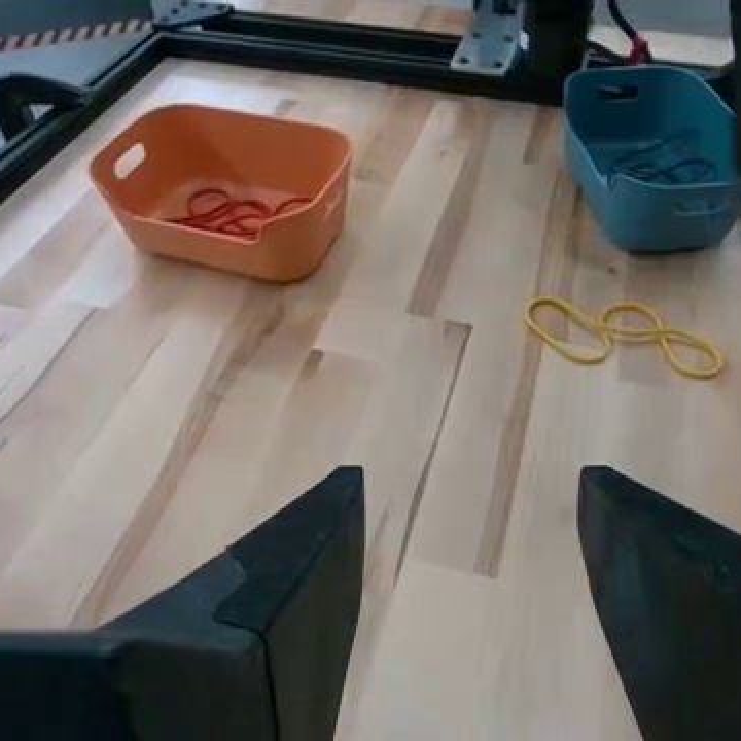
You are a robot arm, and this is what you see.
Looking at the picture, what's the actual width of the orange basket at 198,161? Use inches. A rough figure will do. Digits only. 6
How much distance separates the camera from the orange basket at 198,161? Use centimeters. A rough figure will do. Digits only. 48
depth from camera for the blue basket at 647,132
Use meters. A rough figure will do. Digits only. 0.52
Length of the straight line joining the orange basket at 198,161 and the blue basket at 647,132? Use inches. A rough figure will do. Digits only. 14
